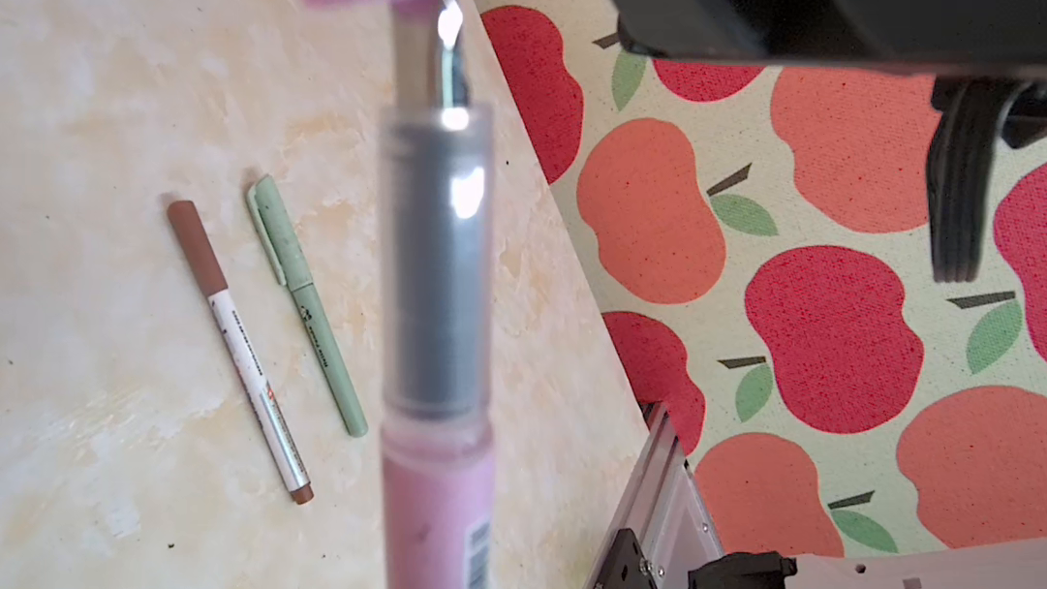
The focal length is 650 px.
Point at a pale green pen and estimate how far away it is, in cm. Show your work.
Pixel: (261, 199)
Edges: (256, 182), (360, 435)
Apparent size = √((360 - 256)² + (435 - 182)²) = 274 px
Real size ≈ 13.6 cm
Depth = focal length × real size / apparent size = 650 × 13.6 / 274 = 32.3 cm
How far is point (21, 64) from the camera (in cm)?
26.4
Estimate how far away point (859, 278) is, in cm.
61.2
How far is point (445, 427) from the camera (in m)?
0.063
